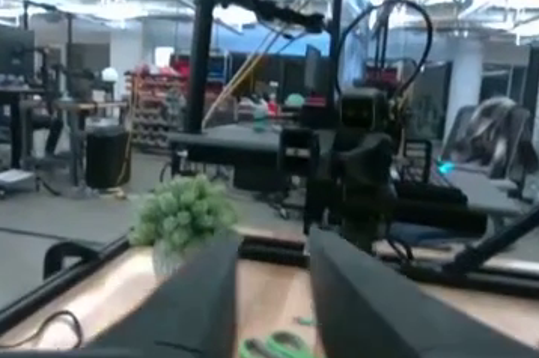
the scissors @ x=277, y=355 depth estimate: 0.498 m
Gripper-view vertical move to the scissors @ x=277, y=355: Down
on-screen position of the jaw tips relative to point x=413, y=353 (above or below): Above
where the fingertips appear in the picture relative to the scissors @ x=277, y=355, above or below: Above
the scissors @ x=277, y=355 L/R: Right
